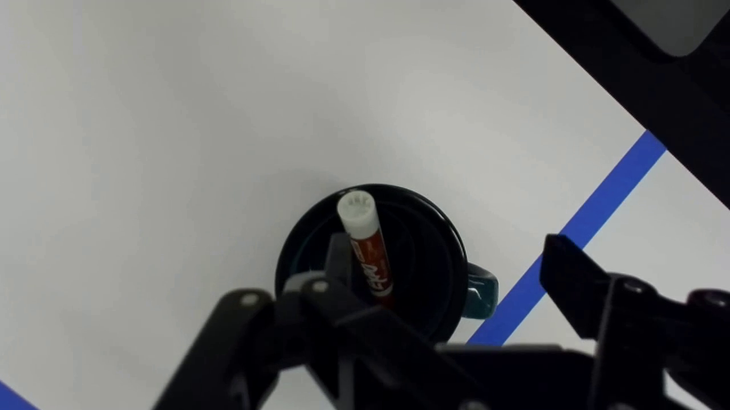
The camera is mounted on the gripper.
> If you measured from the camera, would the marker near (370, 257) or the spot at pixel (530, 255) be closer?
The marker near (370, 257)
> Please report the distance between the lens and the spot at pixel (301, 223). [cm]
22.0 cm
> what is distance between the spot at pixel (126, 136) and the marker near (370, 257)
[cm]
20.6 cm
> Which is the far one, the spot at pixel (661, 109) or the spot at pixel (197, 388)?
The spot at pixel (661, 109)
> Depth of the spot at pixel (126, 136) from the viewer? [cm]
29.7 cm
